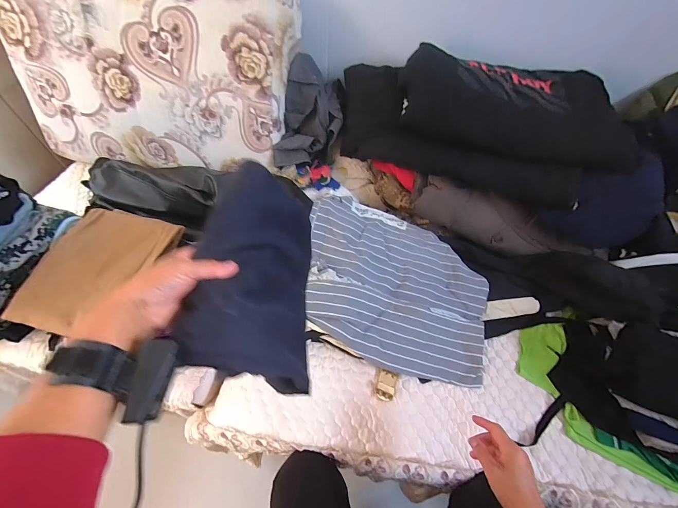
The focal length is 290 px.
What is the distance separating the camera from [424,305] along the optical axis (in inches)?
26.82

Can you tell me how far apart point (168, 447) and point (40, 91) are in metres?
1.016

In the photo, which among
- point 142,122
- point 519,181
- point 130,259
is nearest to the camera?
point 130,259

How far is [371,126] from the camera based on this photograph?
2.440ft

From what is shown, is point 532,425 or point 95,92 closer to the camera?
point 532,425

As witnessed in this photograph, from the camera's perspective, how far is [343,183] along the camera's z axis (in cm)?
84.8

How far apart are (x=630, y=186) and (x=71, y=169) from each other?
4.905 feet

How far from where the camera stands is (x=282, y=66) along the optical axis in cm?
71.3

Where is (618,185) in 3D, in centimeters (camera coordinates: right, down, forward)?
(59.6, -14.7, 62.0)

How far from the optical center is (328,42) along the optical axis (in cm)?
85.6

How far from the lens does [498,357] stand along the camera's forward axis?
0.665 metres

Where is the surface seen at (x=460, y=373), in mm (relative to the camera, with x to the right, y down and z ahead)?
(263, 258, 627)

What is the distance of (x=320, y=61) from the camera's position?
870mm

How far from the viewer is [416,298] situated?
2.265 ft

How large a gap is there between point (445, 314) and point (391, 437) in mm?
285

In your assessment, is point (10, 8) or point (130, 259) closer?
point (130, 259)

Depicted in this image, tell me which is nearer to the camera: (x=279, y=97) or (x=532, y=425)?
(x=532, y=425)

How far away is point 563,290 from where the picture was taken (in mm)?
706

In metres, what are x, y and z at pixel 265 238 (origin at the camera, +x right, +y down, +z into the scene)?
(-0.099, -0.021, 0.391)

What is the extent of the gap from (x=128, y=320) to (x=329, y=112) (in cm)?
69.3

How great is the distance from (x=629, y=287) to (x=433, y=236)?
422 mm

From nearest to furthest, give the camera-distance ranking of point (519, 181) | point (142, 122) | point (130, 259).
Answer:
point (130, 259) < point (519, 181) < point (142, 122)

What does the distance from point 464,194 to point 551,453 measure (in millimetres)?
558
